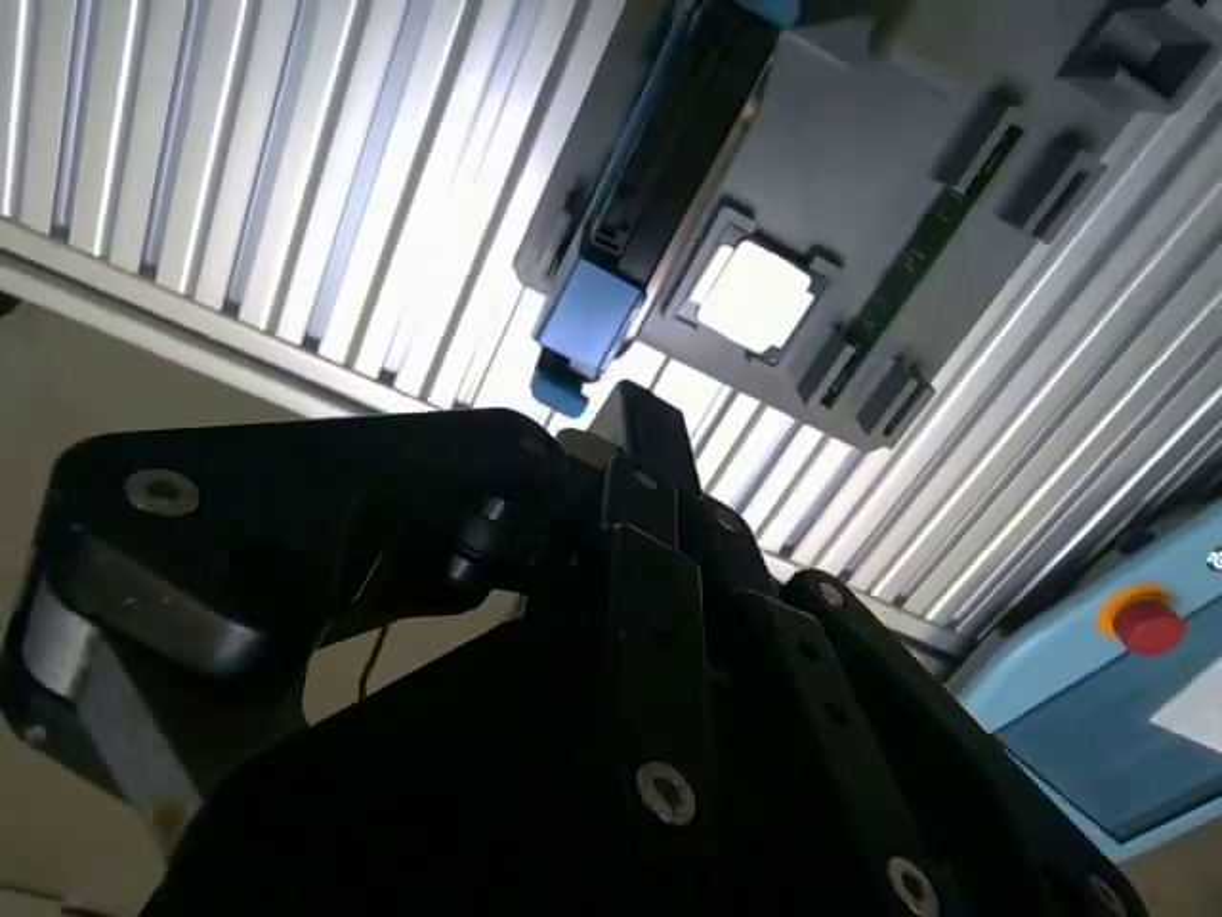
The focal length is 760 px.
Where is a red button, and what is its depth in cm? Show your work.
Pixel: (1148, 625)
Edge pixels: (1128, 647), (1170, 605)
Apparent size = √((1170 - 1128)² + (647 - 605)²) = 59 px
True size ≈ 3.0 cm
Depth = focal length × true size / apparent size = 760 × 3.0 / 59 = 38.6 cm
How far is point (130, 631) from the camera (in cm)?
6.6
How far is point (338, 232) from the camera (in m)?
0.345
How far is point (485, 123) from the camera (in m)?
0.322
